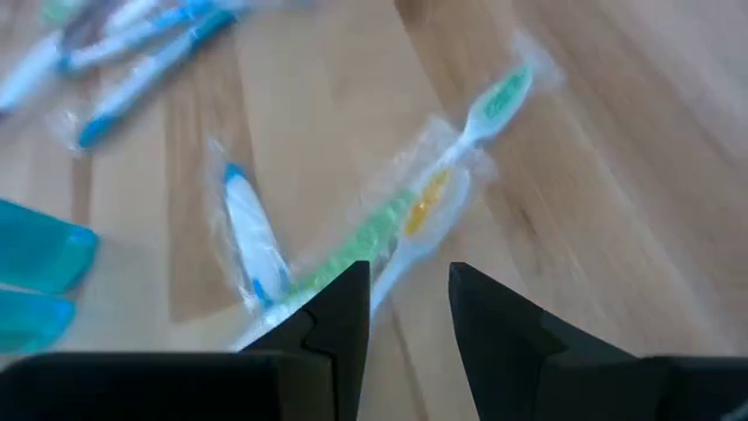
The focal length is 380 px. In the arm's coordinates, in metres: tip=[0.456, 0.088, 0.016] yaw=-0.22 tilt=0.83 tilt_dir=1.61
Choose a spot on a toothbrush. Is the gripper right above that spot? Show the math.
Toothbrush: at (265, 269)
Where the gripper would land: (424, 294)
Error right in the image ≈ -0.059 m
Error up in the image ≈ 0.012 m
Image right, in the arm's axes = (cos(yaw), sin(yaw)) = (cos(-0.22), sin(-0.22)) = (0.976, -0.218)
Image up, in the arm's axes = (-sin(yaw), cos(yaw)) = (0.218, 0.976)
Move = error right × image right + error up × image up = -0.059 × (0.976, -0.218) + 0.012 × (0.218, 0.976) = (-0.055, 0.025) m
New position = tip + move = (0.456, 0.088) + (-0.055, 0.025) = (0.401, 0.113) m
Length of the move = √((-0.055)² + 0.025²) = 0.060 m
Lined up (within 0.02 m)? 0.060 ≥ 0.02, so no
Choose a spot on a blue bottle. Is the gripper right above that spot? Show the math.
Blue bottle: at (48, 246)
Where the gripper would land: (424, 294)
Error right in the image ≈ -0.154 m
Error up in the image ≈ 0.025 m
Image right, in the arm's axes = (cos(yaw), sin(yaw)) = (cos(-0.22), sin(-0.22)) = (0.976, -0.218)
Image up, in the arm's axes = (-sin(yaw), cos(yaw)) = (0.218, 0.976)
Move = error right × image right + error up × image up = -0.154 × (0.976, -0.218) + 0.025 × (0.218, 0.976) = (-0.145, 0.058) m
New position = tip + move = (0.456, 0.088) + (-0.145, 0.058) = (0.311, 0.146) m
Length of the move = √((-0.145)² + 0.058²) = 0.156 m
Lined up (within 0.02 m)? 0.156 ≥ 0.02, so no
